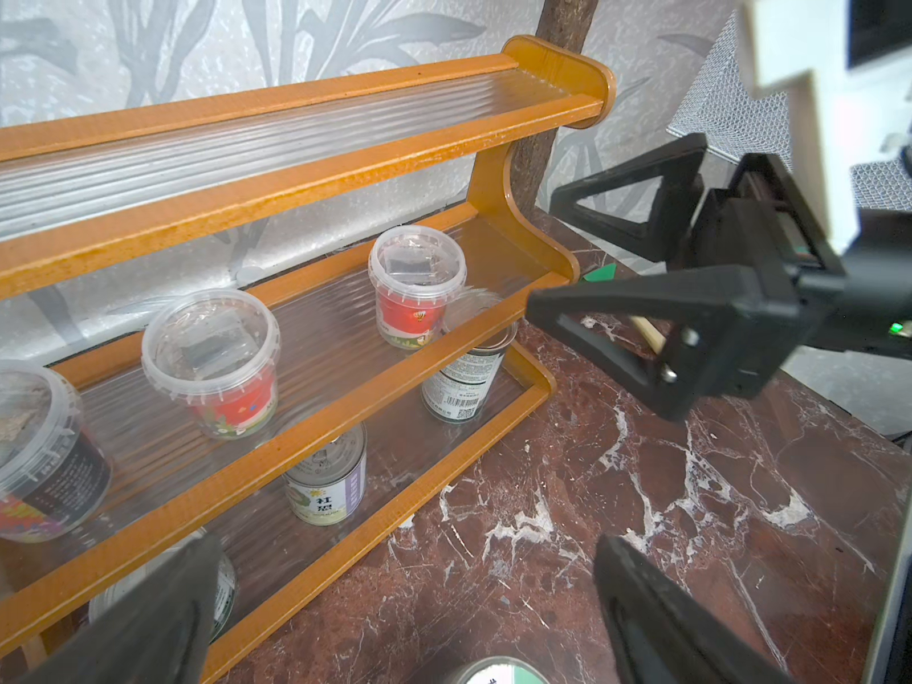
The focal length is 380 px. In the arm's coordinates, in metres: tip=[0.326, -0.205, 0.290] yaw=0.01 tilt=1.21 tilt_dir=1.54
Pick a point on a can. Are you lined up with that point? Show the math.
Can: at (324, 483)
Where the gripper would land if it went straight down: (364, 666)
Offset right in the image ≈ -0.040 m
Offset up in the image ≈ 0.094 m
Image right, in the arm's axes = (cos(yaw), sin(yaw)) = (cos(0.01), sin(0.01)) = (1.000, 0.010)
Image up, in the arm's axes = (-sin(yaw), cos(yaw)) = (-0.010, 1.000)
Move = offset right × image right + offset up × image up = -0.040 × (1.000, 0.010) + 0.094 × (-0.010, 1.000) = (-0.041, 0.094) m
Target = tip + move = (0.326, -0.205) + (-0.041, 0.094) = (0.285, -0.111) m
Length of the move = √((-0.041)² + 0.094²) = 0.103 m
Lined up (within 0.02 m)? 0.103 ≥ 0.02, so no
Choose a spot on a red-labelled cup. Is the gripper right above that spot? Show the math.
Red-labelled cup: at (415, 260)
Where the gripper would land if it went straight down: (364, 666)
Offset right in the image ≈ 0.015 m
Offset up in the image ≈ 0.200 m
Image right, in the arm's axes = (cos(yaw), sin(yaw)) = (cos(0.01), sin(0.01)) = (1.000, 0.010)
Image up, in the arm's axes = (-sin(yaw), cos(yaw)) = (-0.010, 1.000)
Move = offset right × image right + offset up × image up = 0.015 × (1.000, 0.010) + 0.200 × (-0.010, 1.000) = (0.013, 0.200) m
Target = tip + move = (0.326, -0.205) + (0.013, 0.200) = (0.339, -0.005) m
Length of the move = √(0.013² + 0.200²) = 0.200 m
Lined up (within 0.02 m)? 0.200 ≥ 0.02, so no
